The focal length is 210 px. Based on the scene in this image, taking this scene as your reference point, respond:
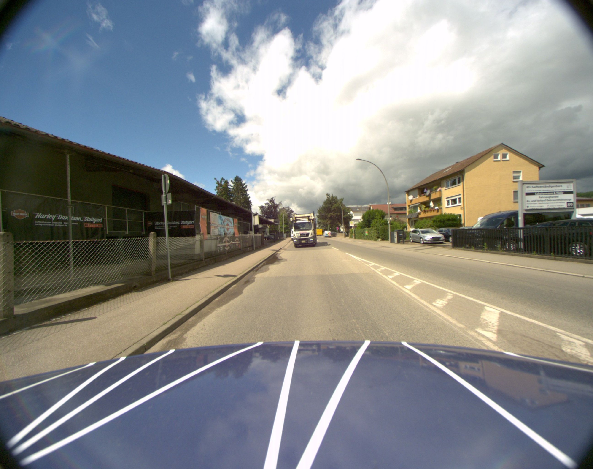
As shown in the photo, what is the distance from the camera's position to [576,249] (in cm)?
897

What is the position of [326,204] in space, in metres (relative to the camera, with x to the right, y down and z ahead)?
(8.46, -9.37, 60.86)

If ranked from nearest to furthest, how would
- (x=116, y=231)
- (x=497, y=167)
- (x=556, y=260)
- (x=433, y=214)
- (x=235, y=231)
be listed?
(x=556, y=260)
(x=116, y=231)
(x=235, y=231)
(x=497, y=167)
(x=433, y=214)

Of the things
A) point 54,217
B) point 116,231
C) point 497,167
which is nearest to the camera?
point 54,217

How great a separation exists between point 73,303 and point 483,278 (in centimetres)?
1108

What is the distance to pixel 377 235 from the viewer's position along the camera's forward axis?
93.8 ft

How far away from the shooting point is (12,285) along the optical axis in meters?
6.07

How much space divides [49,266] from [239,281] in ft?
14.3

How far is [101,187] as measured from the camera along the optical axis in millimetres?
10126

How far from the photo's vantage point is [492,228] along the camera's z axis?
13184 mm

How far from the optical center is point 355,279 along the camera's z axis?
714cm

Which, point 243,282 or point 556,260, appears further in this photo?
point 556,260

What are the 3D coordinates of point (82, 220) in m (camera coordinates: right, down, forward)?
(-7.81, -0.60, 7.55)

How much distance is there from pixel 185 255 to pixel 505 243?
16.7 meters

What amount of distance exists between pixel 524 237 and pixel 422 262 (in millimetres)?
5357

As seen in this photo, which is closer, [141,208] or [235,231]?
[141,208]

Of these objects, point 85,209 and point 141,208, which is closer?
point 85,209

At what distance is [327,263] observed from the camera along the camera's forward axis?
11.0 m

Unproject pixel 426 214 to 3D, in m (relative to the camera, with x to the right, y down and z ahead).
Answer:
(22.36, -3.85, 36.23)

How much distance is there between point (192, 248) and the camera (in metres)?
10.7

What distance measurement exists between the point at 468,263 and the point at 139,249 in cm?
1794

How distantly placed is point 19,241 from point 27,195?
8.90 ft

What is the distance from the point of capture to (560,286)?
19.0ft
